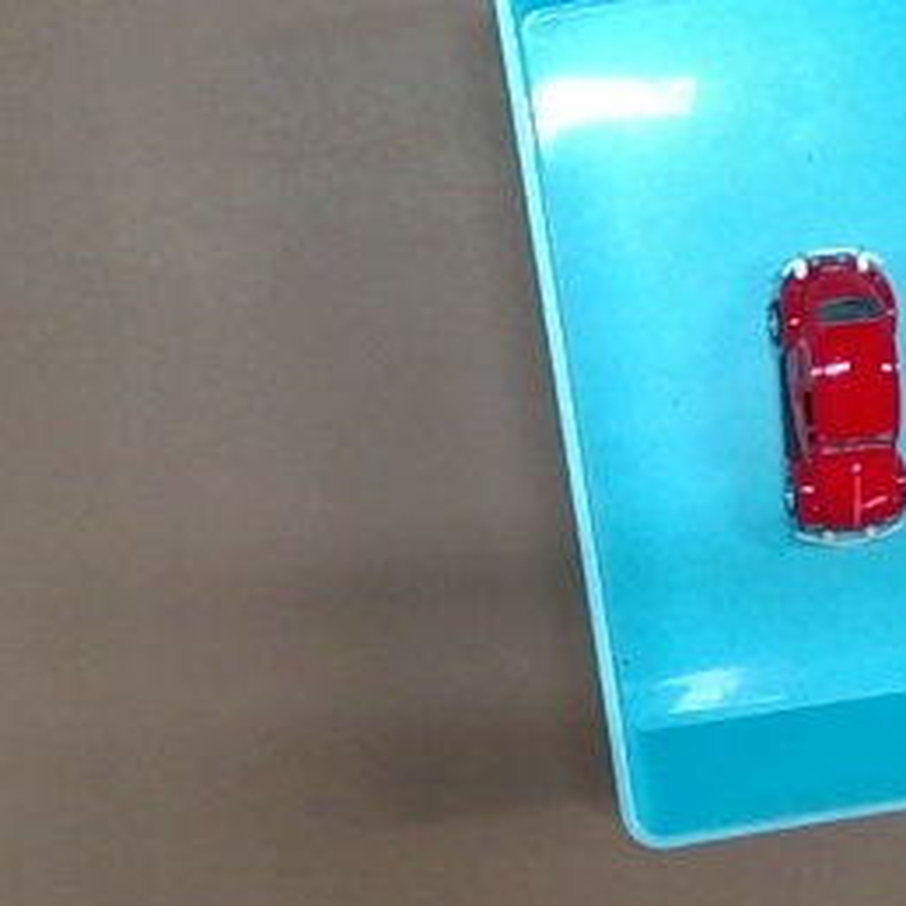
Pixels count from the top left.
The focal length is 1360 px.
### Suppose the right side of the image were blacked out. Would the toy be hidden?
Yes.

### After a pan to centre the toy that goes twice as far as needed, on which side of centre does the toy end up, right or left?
Left.

